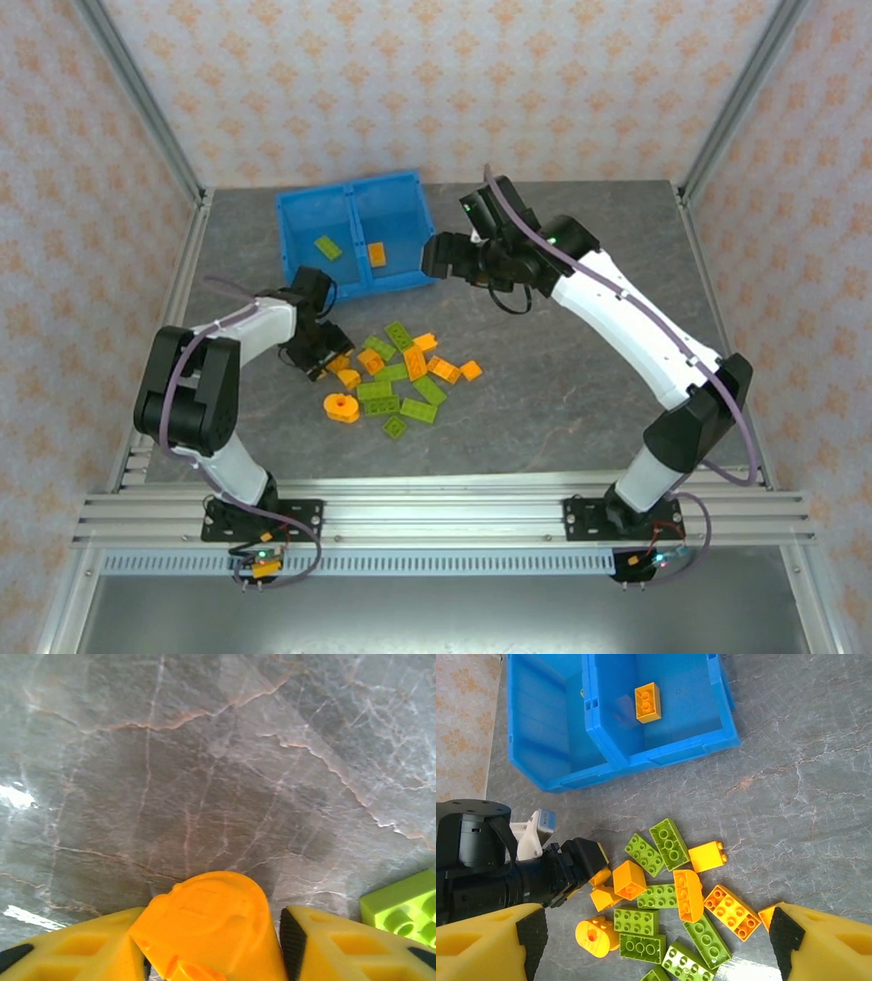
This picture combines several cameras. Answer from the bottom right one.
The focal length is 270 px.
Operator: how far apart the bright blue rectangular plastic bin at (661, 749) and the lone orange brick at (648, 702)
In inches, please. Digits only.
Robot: 3.8
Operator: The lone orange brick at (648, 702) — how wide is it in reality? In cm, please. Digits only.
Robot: 3.5
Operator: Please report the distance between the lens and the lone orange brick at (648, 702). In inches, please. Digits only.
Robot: 15.2
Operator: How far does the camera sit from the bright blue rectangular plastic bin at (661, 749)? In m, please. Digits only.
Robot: 0.334
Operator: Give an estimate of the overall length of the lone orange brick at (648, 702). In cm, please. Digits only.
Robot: 5.4
